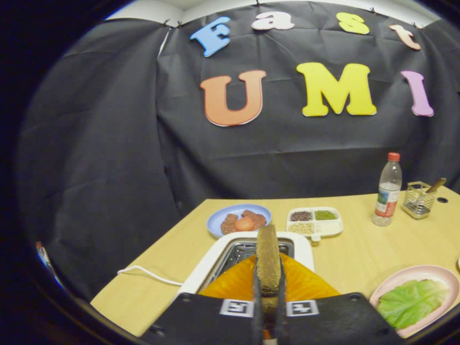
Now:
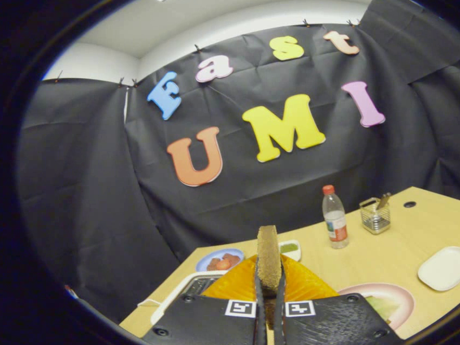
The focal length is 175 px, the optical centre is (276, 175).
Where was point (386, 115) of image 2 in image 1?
[434, 111]
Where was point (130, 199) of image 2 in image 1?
[141, 134]
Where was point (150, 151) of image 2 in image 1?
[180, 84]
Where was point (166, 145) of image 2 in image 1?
[201, 80]
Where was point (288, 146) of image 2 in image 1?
[338, 107]
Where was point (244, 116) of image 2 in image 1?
[298, 68]
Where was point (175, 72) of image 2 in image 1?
[228, 17]
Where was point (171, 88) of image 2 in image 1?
[221, 30]
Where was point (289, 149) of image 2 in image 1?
[338, 111]
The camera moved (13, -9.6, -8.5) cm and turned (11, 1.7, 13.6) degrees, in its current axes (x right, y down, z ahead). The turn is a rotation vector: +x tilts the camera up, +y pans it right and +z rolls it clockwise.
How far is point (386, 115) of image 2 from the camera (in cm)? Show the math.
In image 1: (434, 111)
Lens distortion: too large to triangulate
Depth: about 80.2 cm
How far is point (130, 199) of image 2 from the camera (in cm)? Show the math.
In image 1: (141, 134)
Lens distortion: too large to triangulate
Depth: about 66.5 cm
